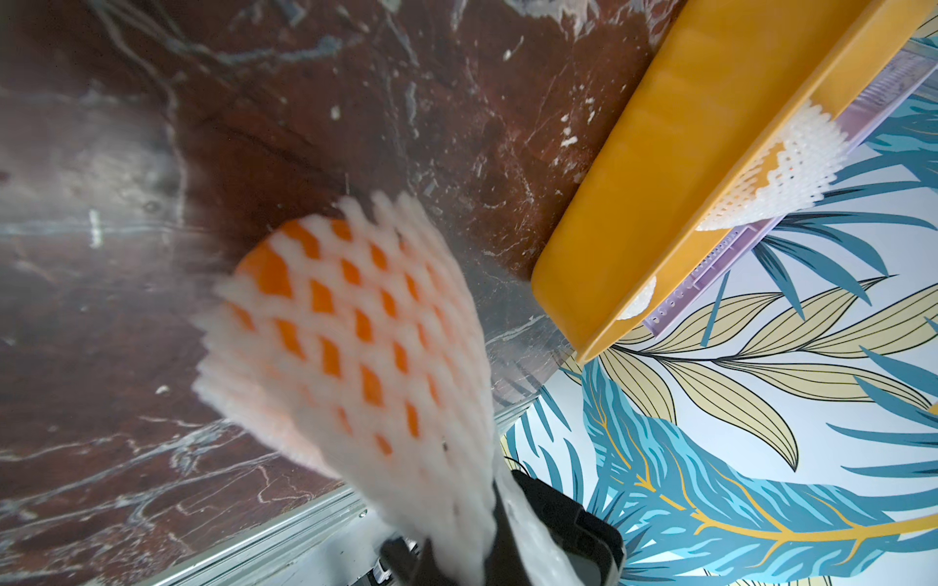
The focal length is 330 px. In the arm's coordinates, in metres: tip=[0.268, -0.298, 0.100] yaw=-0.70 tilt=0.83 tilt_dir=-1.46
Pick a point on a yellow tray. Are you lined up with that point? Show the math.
Yellow tray: pixel (747, 57)
Spot straight below the gripper: (339, 284)
Error right in the image ≈ 0.165 m
Error up in the image ≈ 0.046 m
Image right, in the arm's axes = (cos(yaw), sin(yaw)) = (cos(-0.70), sin(-0.70)) = (0.765, -0.644)
Image up, in the arm's axes = (-sin(yaw), cos(yaw)) = (0.644, 0.765)
Move = error right × image right + error up × image up = 0.165 × (0.765, -0.644) + 0.046 × (0.644, 0.765) = (0.156, -0.071) m
Target = tip + move = (0.268, -0.298) + (0.156, -0.071) = (0.424, -0.369) m
Distance to move = √(0.156² + (-0.071)²) = 0.171 m
Lined up (within 0.02 m)? 0.171 ≥ 0.02, so no
